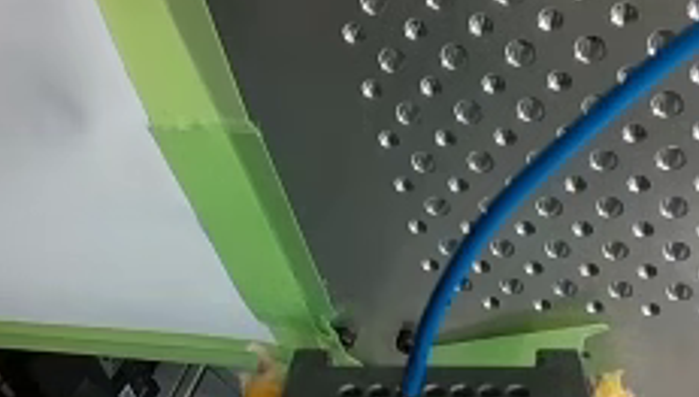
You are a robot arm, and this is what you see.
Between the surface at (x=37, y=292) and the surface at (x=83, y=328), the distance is 3.0 centimetres.
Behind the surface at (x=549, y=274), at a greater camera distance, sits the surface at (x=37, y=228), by 9.0 centimetres.
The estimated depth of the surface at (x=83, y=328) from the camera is 47.3 centimetres.
